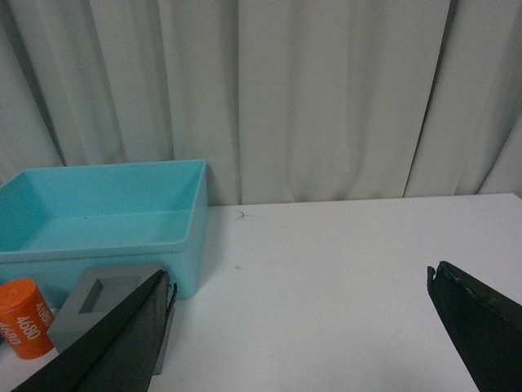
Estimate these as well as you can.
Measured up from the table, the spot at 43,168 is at 9.8 cm.
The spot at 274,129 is 15.3 cm above the table.
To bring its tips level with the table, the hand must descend 26.7 cm.
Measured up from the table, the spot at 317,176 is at 5.2 cm.
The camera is 33.9 cm above the table.
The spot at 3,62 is 26.8 cm above the table.
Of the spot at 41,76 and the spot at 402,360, the spot at 402,360 is lower.
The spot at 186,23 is 31.3 cm above the table.
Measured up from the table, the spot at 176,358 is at 0.0 cm.
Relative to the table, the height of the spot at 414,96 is 20.5 cm.
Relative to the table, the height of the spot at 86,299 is 8.0 cm.
